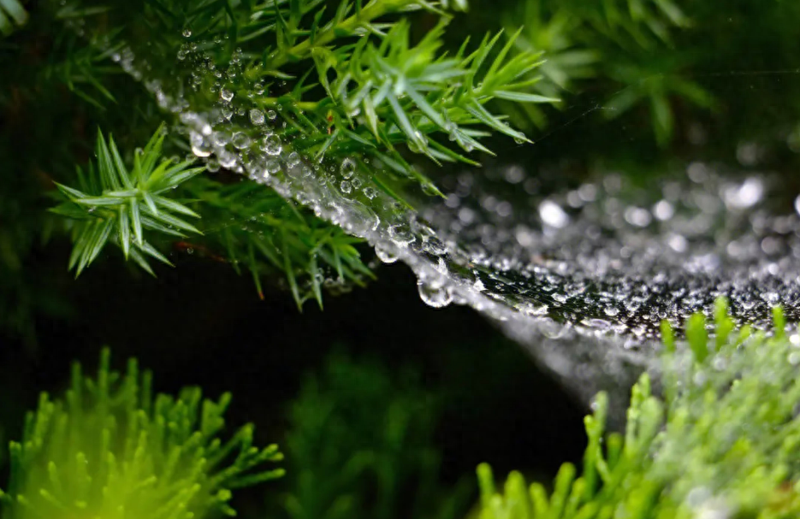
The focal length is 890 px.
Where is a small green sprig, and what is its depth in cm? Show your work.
Position in the image: (276, 238)
Edges: (186, 190), (365, 282)
Size in pixels = sqrt((365 - 186)^2 + (282 - 190)^2) = 201 px
Physical size: about 2.0 cm
Distance = focal length * physical size / size in pixels = 890 * 2.0 / 201 = 8.9 cm
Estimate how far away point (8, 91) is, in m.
0.09
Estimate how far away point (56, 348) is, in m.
0.11
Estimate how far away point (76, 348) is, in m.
0.11
